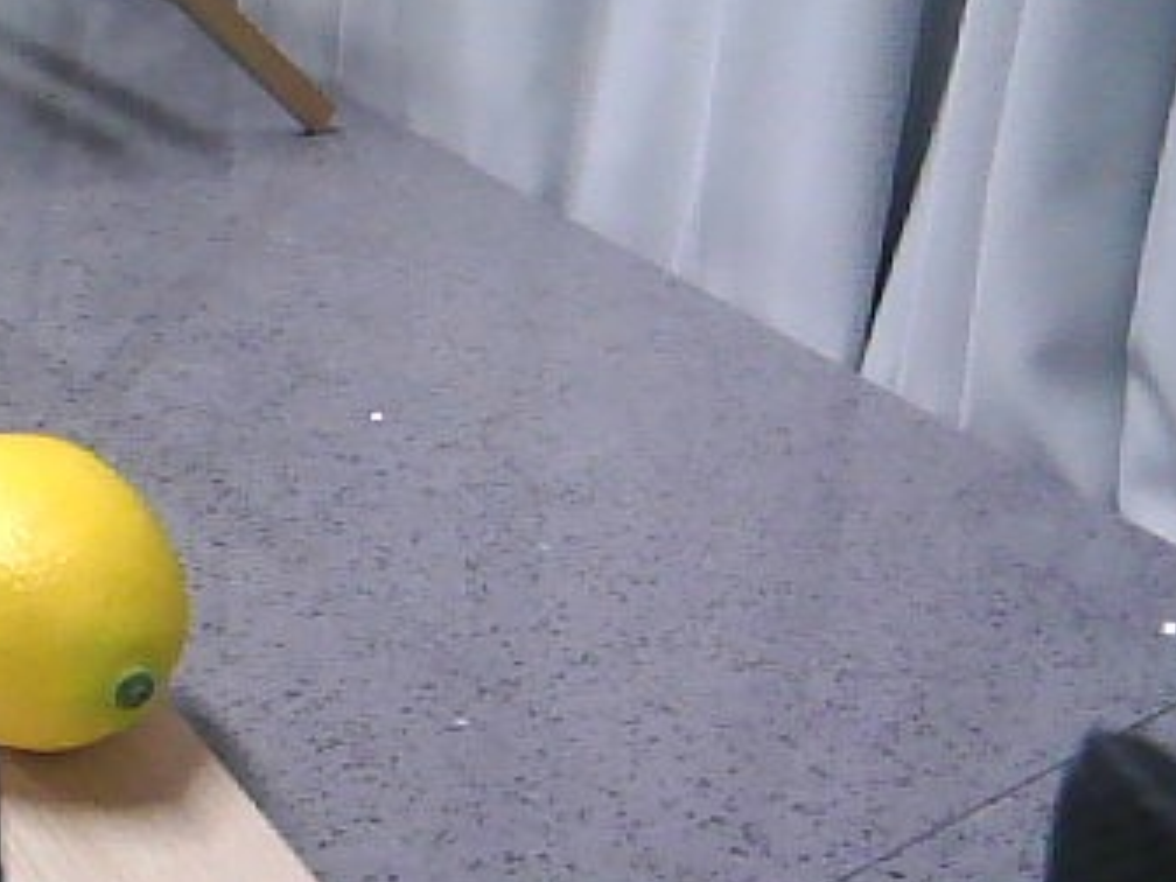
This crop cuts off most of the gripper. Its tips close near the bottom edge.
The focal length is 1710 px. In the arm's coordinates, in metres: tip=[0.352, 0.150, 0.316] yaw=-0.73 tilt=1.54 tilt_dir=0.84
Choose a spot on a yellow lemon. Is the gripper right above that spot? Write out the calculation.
Yellow lemon: at (19, 575)
Where the gripper would land: below the image
Gap right in the image ≈ -0.098 m
Gap up in the image ≈ 0.220 m
Image right, in the arm's axes = (cos(yaw), sin(yaw)) = (cos(-0.73), sin(-0.73)) = (0.745, -0.667)
Image up, in the arm's axes = (-sin(yaw), cos(yaw)) = (0.667, 0.745)
Move = gap right * image right + gap up * image up = -0.098 * (0.745, -0.667) + 0.220 * (0.667, 0.745) = (0.074, 0.229) m
New position = tip + move = (0.352, 0.150) + (0.074, 0.229) = (0.426, 0.379) m
Distance to move = sqrt(0.074^2 + 0.229^2) = 0.241 m
Lined up (within 0.02 m)? 0.241 >= 0.02, so no
